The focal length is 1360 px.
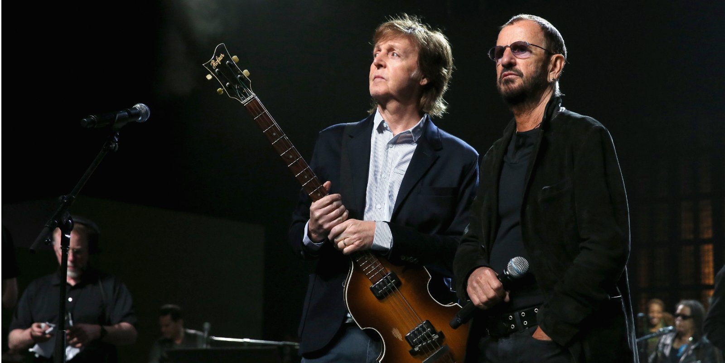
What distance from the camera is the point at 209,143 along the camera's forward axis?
14.3 m

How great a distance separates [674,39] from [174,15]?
4.97 m

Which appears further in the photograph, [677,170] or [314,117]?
[677,170]

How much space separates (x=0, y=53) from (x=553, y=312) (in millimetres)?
8233

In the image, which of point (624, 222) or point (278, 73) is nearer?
point (624, 222)

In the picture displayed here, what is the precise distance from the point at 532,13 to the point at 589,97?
2.12 metres

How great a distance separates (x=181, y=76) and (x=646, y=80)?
4985mm

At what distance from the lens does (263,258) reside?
56.1 feet

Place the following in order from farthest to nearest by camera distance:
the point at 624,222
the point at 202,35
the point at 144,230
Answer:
the point at 144,230
the point at 202,35
the point at 624,222

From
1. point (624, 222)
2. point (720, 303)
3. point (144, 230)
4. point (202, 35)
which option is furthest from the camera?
point (144, 230)

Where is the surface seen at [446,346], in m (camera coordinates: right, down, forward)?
(0.25, 0.48, 4.01)

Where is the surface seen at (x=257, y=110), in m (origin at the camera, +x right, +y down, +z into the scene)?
(-0.35, -0.24, 4.51)

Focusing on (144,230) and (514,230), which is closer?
(514,230)

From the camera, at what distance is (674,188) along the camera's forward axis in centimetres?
1689

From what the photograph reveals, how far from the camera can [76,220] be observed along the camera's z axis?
378 inches

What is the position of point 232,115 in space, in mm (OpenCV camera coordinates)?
(-1373, -697, 14414)

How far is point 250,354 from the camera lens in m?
9.77

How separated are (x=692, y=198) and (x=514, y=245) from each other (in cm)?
1319

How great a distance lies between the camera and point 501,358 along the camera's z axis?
3227 mm

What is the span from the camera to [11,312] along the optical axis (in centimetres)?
1153

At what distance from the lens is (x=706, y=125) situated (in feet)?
48.6

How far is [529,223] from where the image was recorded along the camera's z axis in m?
3.20

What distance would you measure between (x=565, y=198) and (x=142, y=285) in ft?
41.7
